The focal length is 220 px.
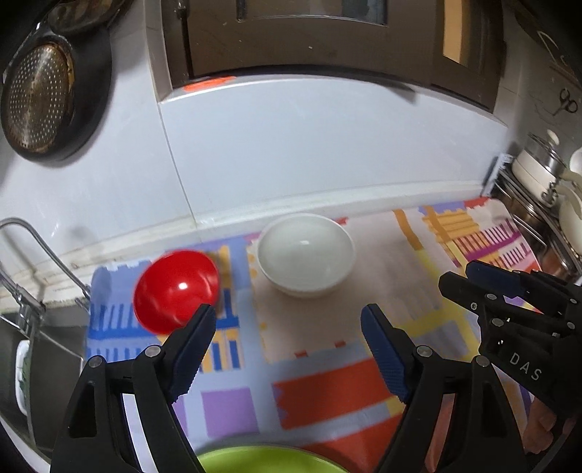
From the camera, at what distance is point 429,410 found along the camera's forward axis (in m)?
0.04

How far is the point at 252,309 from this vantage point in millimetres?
279

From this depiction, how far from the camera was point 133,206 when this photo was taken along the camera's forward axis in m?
0.27

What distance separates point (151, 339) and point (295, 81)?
1.234 feet

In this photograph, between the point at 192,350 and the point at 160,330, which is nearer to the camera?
the point at 192,350

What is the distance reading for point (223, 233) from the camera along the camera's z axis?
341 millimetres

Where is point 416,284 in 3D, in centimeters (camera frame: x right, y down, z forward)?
(19.2, 5.6, 29.3)

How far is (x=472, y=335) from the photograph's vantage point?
228 millimetres

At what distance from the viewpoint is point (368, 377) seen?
0.708ft

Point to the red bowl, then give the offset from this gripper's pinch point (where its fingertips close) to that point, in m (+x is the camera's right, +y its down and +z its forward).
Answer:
(176, 289), offset (-0.150, 0.023, 0.141)

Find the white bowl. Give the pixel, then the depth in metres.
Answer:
[306, 254], 0.329 metres

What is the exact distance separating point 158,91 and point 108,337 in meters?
0.34

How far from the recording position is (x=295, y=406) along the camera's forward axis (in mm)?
198

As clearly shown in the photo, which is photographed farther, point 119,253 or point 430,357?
point 119,253

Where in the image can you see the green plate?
[267, 461]

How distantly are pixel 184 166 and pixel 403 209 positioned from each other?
38.2cm

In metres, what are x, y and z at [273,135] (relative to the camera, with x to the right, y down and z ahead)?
(-0.019, -0.143, 0.260)

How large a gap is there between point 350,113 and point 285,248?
0.708 ft

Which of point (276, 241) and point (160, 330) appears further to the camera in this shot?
point (276, 241)

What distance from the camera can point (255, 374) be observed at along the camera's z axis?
0.22 m

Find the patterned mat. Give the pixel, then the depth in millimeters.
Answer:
(327, 397), 204 millimeters
